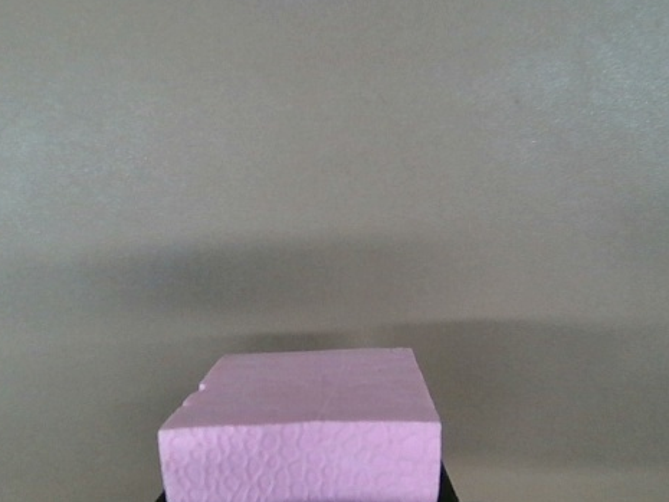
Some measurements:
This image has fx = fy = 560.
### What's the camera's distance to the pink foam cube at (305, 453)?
4.4 in

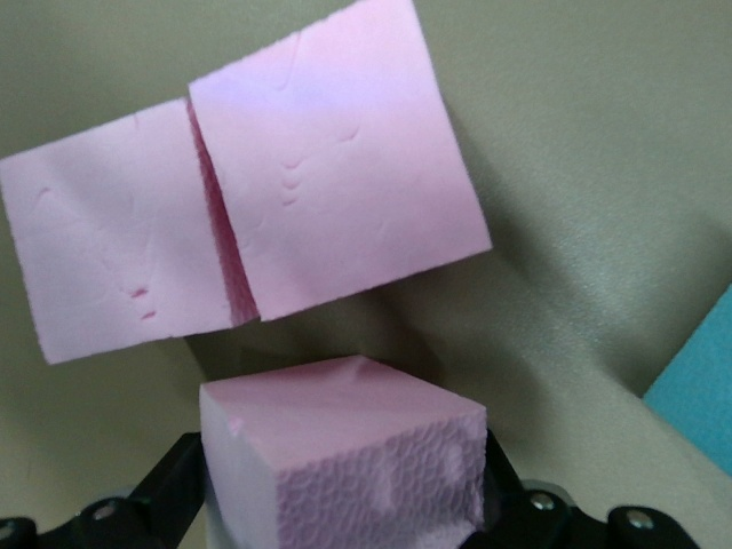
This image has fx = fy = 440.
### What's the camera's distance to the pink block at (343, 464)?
3.8 in

